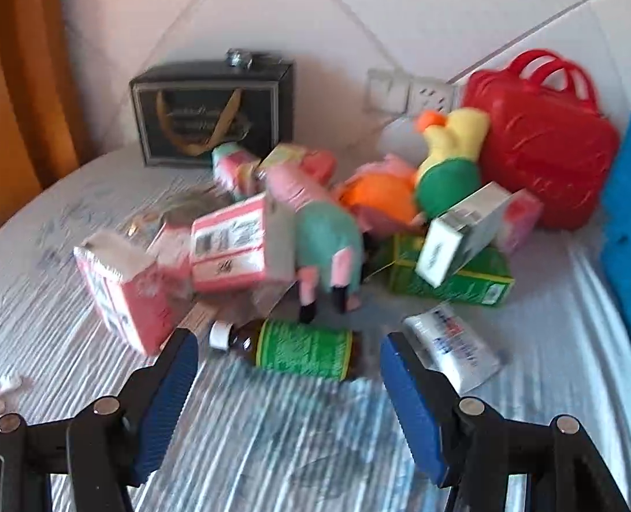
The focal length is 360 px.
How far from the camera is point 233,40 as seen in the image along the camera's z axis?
1.742 ft

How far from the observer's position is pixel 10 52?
1.382 ft

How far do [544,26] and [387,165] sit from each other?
1.340ft

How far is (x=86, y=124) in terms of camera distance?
66.0 centimetres

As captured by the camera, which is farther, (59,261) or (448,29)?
(448,29)

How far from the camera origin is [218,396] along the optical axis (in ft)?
1.032

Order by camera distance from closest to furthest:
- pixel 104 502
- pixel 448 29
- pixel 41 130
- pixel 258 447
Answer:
1. pixel 104 502
2. pixel 258 447
3. pixel 448 29
4. pixel 41 130

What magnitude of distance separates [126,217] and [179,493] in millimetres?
409

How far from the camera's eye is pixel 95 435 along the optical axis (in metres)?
0.060

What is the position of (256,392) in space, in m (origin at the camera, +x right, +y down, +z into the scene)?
(-0.055, 0.132, 0.323)

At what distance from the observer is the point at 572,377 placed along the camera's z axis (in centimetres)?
33.7

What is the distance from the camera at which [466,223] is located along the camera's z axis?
1.085ft

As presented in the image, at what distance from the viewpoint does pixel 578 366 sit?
0.348 meters

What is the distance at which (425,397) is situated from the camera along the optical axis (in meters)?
0.085

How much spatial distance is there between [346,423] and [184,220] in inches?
11.71

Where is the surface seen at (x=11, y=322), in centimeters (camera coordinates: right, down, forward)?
(-39.2, 9.2, 33.1)

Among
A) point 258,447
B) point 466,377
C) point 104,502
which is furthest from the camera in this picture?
point 466,377

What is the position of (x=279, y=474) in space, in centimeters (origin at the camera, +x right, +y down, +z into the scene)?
(-2.7, 19.0, 26.6)

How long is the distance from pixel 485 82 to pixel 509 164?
125 mm

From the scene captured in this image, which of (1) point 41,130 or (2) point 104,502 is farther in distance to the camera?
(1) point 41,130

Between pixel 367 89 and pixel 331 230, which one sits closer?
pixel 331 230

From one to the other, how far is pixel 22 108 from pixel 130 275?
623 millimetres

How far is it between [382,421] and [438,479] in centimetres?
26.9
